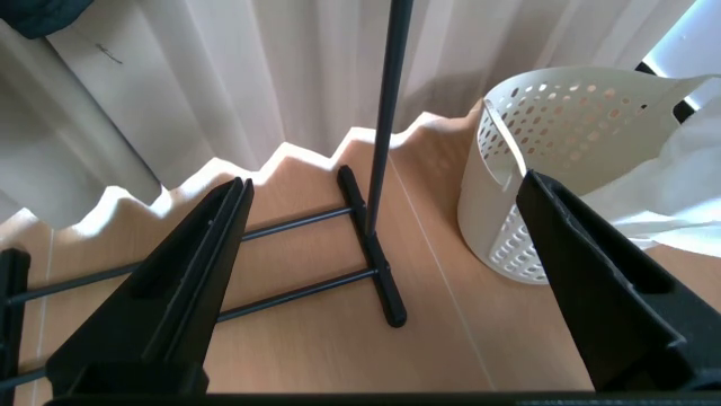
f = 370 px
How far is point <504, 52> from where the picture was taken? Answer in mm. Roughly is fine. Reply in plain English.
The range from the camera to point <504, 52> is 887 mm.

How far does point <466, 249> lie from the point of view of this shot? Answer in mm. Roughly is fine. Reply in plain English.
The camera sees point <466, 249> at a depth of 860 mm.

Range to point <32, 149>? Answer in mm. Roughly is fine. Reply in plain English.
The camera's distance to point <32, 149> comes out to 677 mm.

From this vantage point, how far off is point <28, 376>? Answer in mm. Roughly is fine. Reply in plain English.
Point <28, 376> appears at a camera distance of 683 mm.

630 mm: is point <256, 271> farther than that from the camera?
Yes.

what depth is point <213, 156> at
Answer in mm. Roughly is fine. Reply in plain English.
As far as I can tell, point <213, 156> is 878 mm from the camera.

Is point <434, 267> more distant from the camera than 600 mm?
Yes.

